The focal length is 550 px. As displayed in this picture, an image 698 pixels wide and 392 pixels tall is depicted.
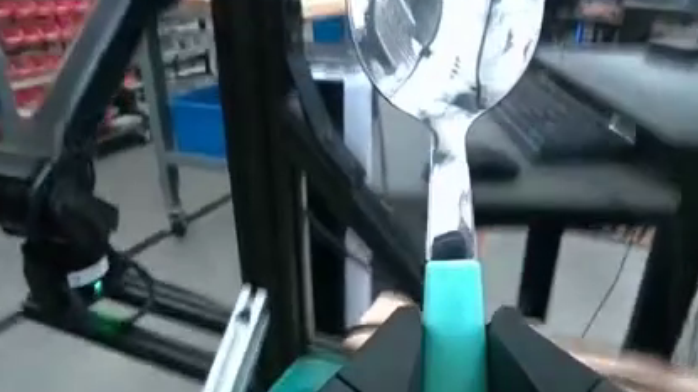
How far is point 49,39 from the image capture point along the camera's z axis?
10.192 ft

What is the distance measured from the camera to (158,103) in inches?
93.18

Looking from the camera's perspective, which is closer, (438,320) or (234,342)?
(438,320)

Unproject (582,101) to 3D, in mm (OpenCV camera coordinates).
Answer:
(370, -149, 847)

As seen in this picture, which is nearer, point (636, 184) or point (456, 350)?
point (456, 350)

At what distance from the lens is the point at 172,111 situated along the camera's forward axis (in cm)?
225.7

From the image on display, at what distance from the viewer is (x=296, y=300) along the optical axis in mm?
360

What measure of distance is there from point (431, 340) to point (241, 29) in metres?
0.240

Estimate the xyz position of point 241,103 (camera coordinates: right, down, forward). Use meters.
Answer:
(-0.058, -0.050, 0.309)

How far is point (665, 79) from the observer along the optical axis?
2.706 ft

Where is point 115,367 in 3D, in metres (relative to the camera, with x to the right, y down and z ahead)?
(-0.718, 0.531, 1.704)

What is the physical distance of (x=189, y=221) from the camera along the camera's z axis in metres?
2.562

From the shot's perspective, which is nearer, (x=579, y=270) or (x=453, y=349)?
(x=453, y=349)

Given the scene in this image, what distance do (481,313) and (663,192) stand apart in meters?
0.644

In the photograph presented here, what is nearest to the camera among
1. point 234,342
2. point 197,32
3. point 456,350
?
point 456,350

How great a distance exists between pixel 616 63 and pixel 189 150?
1.746 metres

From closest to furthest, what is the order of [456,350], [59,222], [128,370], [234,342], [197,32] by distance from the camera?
[456,350], [234,342], [59,222], [128,370], [197,32]

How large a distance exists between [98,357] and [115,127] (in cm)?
206.9

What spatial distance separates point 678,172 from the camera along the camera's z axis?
63.9 centimetres

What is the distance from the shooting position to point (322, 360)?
14.44 inches

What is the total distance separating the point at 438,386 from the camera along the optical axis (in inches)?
3.46

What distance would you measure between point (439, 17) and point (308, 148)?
0.189 m

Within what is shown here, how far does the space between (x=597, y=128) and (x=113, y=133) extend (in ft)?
10.585
